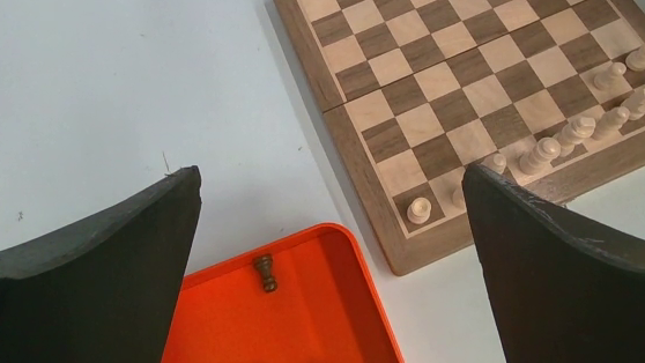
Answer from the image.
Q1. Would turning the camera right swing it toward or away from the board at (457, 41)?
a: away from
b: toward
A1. b

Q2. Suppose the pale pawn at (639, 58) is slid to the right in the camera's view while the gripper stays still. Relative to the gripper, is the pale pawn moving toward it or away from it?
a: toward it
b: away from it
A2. b

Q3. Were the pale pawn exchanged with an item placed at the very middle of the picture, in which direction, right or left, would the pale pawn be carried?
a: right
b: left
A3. b

